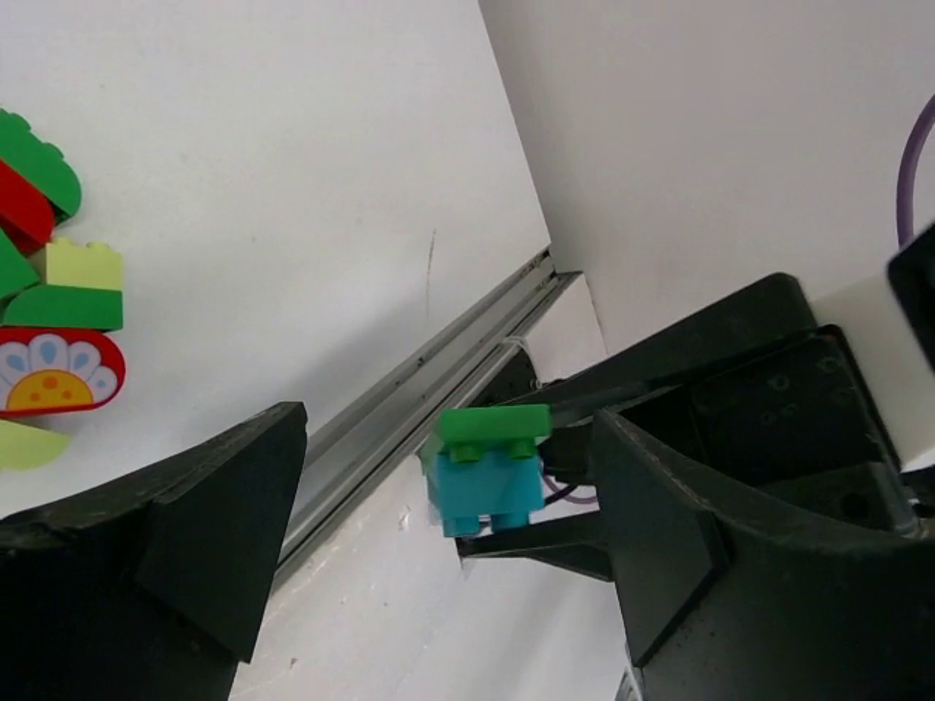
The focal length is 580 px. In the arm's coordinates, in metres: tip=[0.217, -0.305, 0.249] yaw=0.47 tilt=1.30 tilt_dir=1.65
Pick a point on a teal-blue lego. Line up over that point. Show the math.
Teal-blue lego: pixel (498, 488)
Where the gripper would land: (80, 444)
Gap right in the picture: about 0.028 m
Gap up in the picture: about -0.018 m
Picture right, in the arm's axes = (cos(yaw), sin(yaw)) = (cos(0.47), sin(0.47)) = (0.892, 0.453)
Picture up, in the arm's axes = (-sin(yaw), cos(yaw)) = (-0.453, 0.892)
Move = gap right * picture right + gap up * picture up = 0.028 * (0.892, 0.453) + (-0.018) * (-0.453, 0.892) = (0.033, -0.003) m
Goal = tip + move = (0.217, -0.305) + (0.033, -0.003) = (0.250, -0.308) m
Length of the move = sqrt(0.033^2 + (-0.003)^2) = 0.033 m
Lined up to begin with (within 0.02 m)? 0.033 >= 0.02, so no
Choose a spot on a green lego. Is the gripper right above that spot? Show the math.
Green lego: pixel (31, 156)
Where the gripper would land: (80, 444)
Gap right in the picture: about -0.050 m
Gap up in the picture: about 0.123 m
Picture right, in the arm's axes = (cos(yaw), sin(yaw)) = (cos(0.47), sin(0.47)) = (0.892, 0.453)
Picture up, in the arm's axes = (-sin(yaw), cos(yaw)) = (-0.453, 0.892)
Move = gap right * picture right + gap up * picture up = -0.050 * (0.892, 0.453) + 0.123 * (-0.453, 0.892) = (-0.100, 0.087) m
Goal = tip + move = (0.217, -0.305) + (-0.100, 0.087) = (0.117, -0.218) m
Length of the move = sqrt((-0.100)^2 + 0.087^2) = 0.133 m
Lined up (within 0.02 m)? 0.133 >= 0.02, so no
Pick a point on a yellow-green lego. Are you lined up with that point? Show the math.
Yellow-green lego: pixel (63, 263)
Where the gripper would land: (80, 444)
Gap right in the picture: about -0.030 m
Gap up in the picture: about 0.079 m
Picture right, in the arm's axes = (cos(yaw), sin(yaw)) = (cos(0.47), sin(0.47)) = (0.892, 0.453)
Picture up, in the arm's axes = (-sin(yaw), cos(yaw)) = (-0.453, 0.892)
Move = gap right * picture right + gap up * picture up = -0.030 * (0.892, 0.453) + 0.079 * (-0.453, 0.892) = (-0.063, 0.057) m
Goal = tip + move = (0.217, -0.305) + (-0.063, 0.057) = (0.154, -0.248) m
Length of the move = sqrt((-0.063)^2 + 0.057^2) = 0.085 m
Lined up (within 0.02 m)? 0.085 >= 0.02, so no
